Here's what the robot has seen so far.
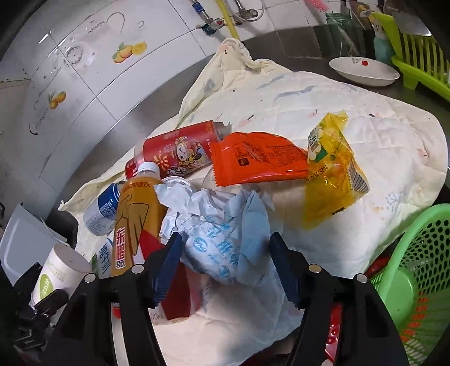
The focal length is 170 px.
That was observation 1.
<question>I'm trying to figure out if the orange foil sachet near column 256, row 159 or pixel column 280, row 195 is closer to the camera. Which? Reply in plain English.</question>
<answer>The orange foil sachet near column 256, row 159, it seems.</answer>
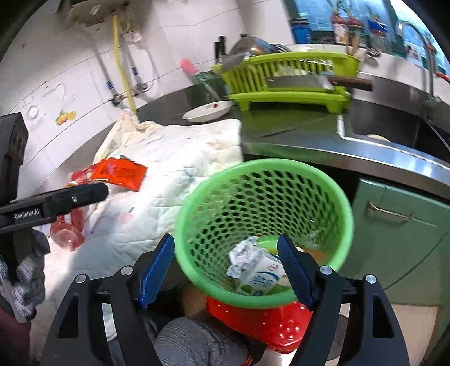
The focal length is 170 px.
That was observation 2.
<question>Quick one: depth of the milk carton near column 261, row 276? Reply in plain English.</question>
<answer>It's about 31.3 cm away.</answer>
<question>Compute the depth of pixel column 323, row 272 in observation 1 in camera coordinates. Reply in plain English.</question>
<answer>Depth: 6.8 cm.</answer>
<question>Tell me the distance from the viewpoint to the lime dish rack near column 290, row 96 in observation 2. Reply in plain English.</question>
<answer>It's about 41.3 cm away.</answer>
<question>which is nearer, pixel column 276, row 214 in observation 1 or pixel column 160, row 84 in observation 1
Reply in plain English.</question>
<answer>Closer: pixel column 276, row 214 in observation 1</answer>
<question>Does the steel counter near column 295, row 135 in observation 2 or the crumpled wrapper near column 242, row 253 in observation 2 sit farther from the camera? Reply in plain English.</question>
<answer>The crumpled wrapper is the farther one.</answer>
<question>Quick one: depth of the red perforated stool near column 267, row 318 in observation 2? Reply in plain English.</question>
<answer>Around 31.5 cm.</answer>
